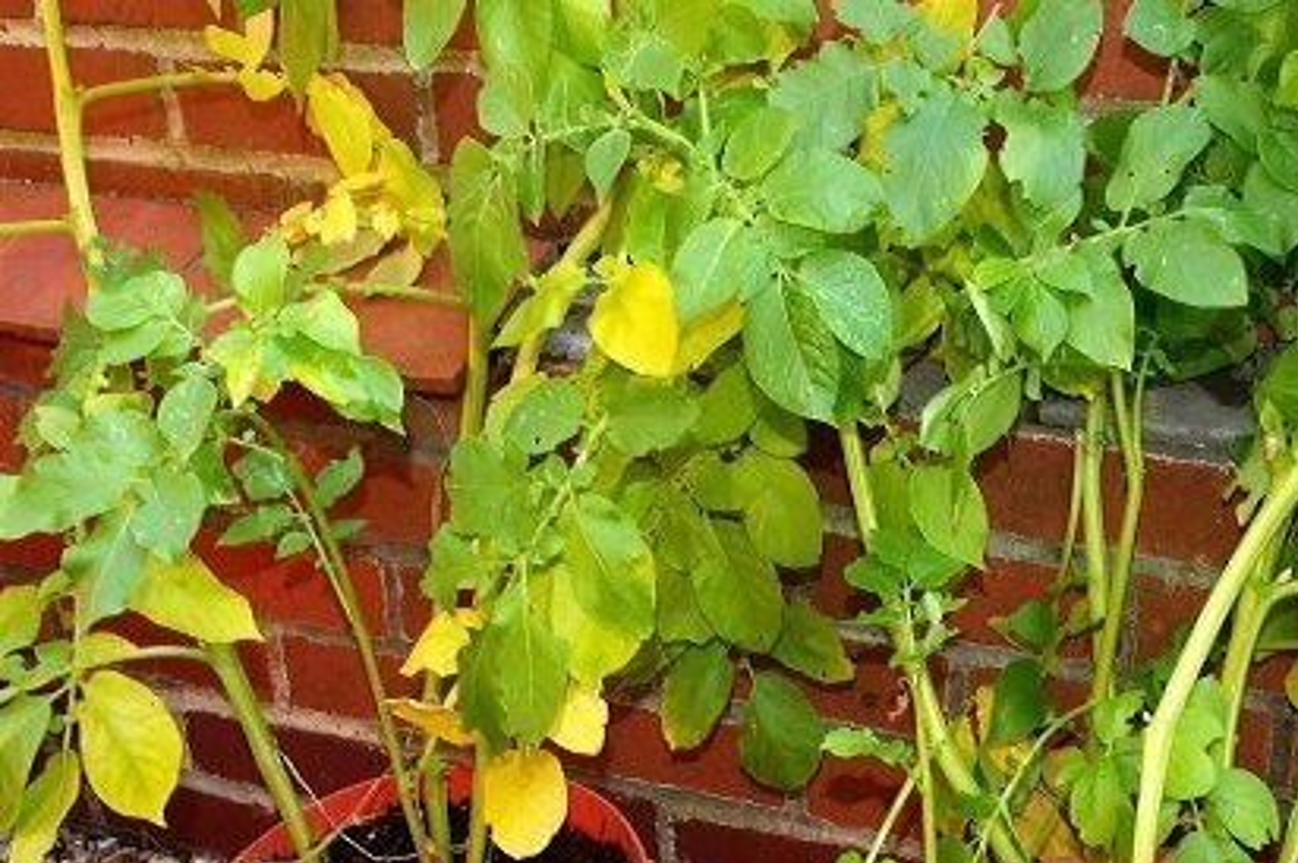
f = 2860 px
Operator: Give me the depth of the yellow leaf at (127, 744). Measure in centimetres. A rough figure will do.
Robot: It's 161 centimetres away.
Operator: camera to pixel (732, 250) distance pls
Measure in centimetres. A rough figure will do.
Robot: 138 centimetres.
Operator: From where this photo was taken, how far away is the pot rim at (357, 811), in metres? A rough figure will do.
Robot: Roughly 1.82 metres.
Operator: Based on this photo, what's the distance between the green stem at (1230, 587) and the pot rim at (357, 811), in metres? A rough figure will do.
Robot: The distance is about 0.62 metres.
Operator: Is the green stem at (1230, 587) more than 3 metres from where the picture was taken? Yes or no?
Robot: No
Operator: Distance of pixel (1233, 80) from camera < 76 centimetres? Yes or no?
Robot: No
